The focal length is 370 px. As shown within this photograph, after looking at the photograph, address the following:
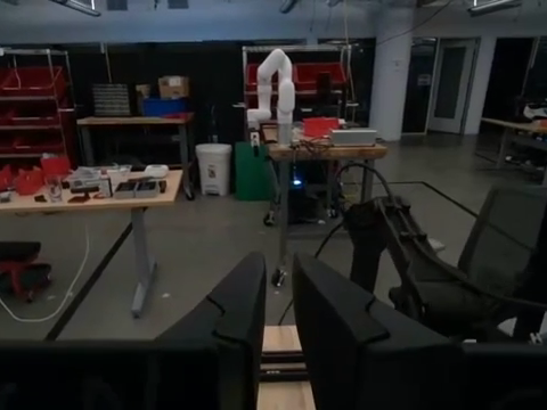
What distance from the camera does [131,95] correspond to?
4.749m

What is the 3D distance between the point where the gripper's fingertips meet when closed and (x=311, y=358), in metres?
0.029

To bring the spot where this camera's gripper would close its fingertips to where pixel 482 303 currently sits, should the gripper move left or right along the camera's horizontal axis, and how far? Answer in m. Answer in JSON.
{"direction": "right", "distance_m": 0.217}

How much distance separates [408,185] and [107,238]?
3.910 m

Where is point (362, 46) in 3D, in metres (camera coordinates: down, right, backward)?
(-2.570, 1.434, -6.058)

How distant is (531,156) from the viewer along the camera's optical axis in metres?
5.425

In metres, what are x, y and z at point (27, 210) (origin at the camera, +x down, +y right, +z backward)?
(0.030, -1.440, -2.059)

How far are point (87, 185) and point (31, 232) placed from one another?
191.5cm

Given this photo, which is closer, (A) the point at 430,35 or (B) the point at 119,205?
(B) the point at 119,205

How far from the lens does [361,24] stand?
5.946m

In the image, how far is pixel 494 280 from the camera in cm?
161.3

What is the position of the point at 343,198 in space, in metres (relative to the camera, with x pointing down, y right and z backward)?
(-0.063, 0.705, -3.809)

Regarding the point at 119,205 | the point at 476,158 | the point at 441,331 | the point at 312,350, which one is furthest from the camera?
the point at 476,158

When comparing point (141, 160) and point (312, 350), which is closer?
point (312, 350)

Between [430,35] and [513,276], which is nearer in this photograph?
[513,276]

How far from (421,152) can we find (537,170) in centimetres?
172.3

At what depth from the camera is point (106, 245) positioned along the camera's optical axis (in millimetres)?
3450

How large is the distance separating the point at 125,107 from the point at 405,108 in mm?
4753

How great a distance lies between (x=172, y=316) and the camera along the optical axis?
2.453 meters

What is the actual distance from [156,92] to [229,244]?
9.069ft

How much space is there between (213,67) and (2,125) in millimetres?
2843

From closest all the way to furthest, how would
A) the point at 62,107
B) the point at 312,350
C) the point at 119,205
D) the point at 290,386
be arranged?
the point at 312,350
the point at 290,386
the point at 119,205
the point at 62,107

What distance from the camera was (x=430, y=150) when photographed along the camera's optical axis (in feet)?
21.532

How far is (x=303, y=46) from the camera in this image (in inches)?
202.65

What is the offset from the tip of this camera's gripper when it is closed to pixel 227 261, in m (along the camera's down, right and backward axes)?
(0.475, -0.413, -3.106)

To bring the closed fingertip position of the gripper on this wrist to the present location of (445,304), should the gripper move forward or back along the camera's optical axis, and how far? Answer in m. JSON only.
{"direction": "forward", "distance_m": 0.272}

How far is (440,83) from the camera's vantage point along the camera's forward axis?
669.5 centimetres
